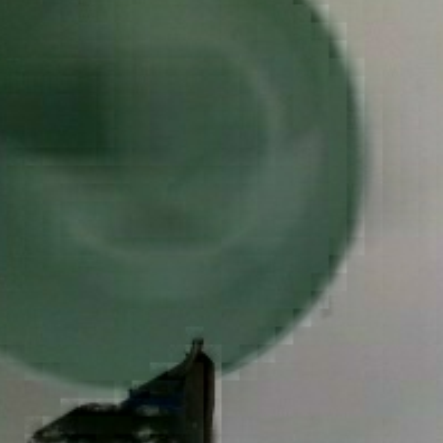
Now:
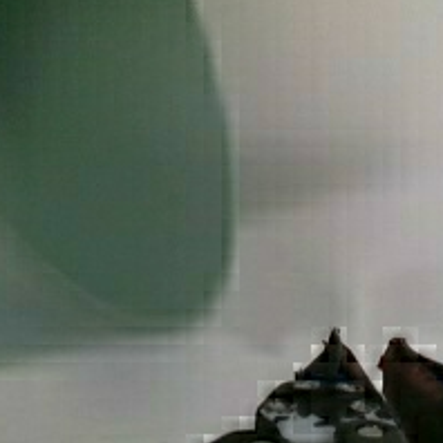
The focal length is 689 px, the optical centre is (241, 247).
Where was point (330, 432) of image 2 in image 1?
on the gripper
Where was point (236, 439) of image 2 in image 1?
on the gripper
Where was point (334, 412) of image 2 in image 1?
on the gripper
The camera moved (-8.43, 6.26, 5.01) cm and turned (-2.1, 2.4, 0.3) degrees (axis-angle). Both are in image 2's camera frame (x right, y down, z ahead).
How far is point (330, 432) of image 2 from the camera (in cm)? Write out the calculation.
In image 1: it moves with the camera, so can't triangulate
Estimated depth: about 11.6 cm
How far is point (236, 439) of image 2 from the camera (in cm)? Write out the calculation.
In image 1: it moves with the camera, so can't triangulate
Estimated depth: about 10.9 cm
